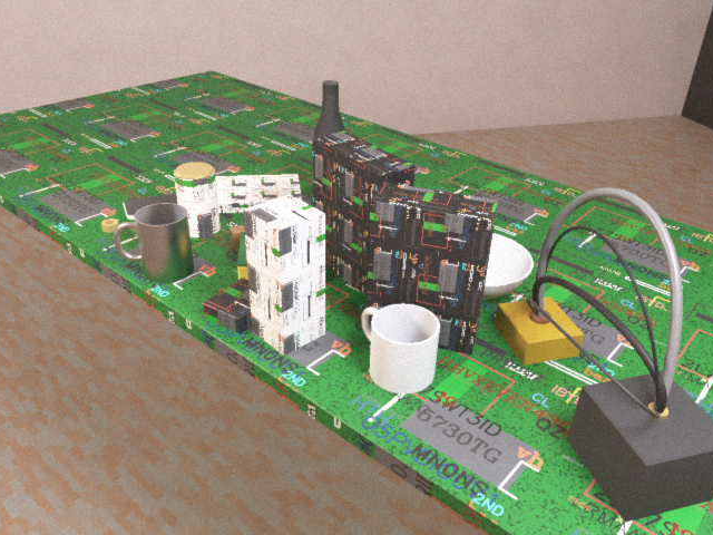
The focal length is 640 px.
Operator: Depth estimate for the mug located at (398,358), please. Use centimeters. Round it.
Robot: 78 centimetres
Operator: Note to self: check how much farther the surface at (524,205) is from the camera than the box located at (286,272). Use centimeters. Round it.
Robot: 48 centimetres
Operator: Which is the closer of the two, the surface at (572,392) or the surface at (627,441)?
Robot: the surface at (627,441)
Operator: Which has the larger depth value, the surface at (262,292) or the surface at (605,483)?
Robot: the surface at (262,292)
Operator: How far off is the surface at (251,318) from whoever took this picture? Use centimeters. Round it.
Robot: 91 centimetres
